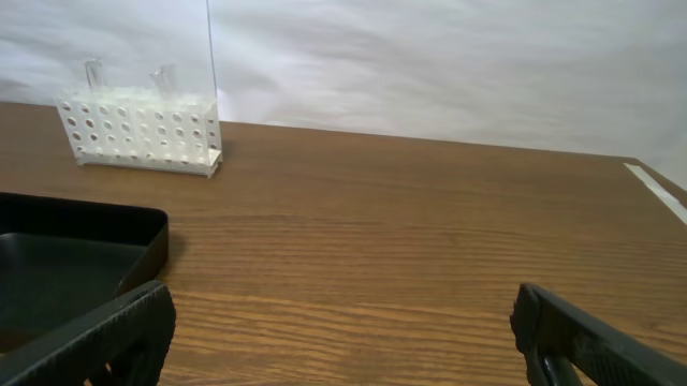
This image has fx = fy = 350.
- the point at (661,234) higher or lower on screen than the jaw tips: higher
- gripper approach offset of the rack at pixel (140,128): 342 mm
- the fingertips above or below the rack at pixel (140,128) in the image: below
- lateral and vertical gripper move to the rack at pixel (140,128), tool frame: left by 255 mm, then down by 56 mm
